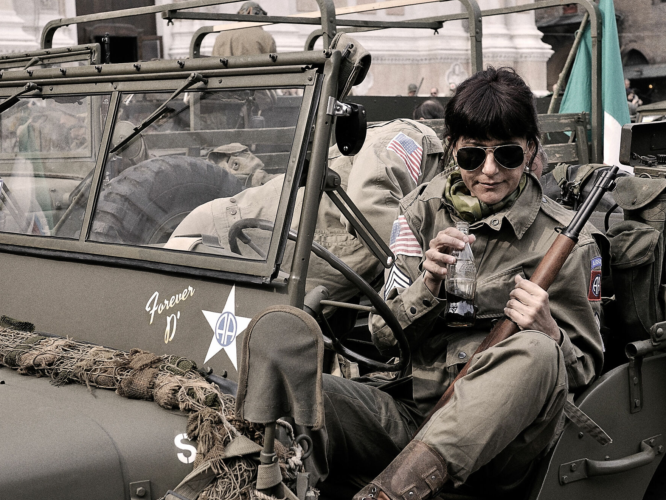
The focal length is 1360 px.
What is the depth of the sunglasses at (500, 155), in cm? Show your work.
Opposite edges: (456, 159), (523, 156)
Actual size ≈ 14.0 cm
Size in pixels = √((523 − 456)² + (159 − 156)²) = 67 px
Distance from the camera = focal length × actual size / size in pixels = 1360 × 14.0 / 67 = 284.2 cm
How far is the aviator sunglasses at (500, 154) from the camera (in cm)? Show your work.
Opposite edges: (456, 159), (523, 156)
Actual size ≈ 14.1 cm
Size in pixels = √((523 − 456)² + (159 − 156)²) = 67 px
Distance from the camera = focal length × actual size / size in pixels = 1360 × 14.1 / 67 = 286.2 cm
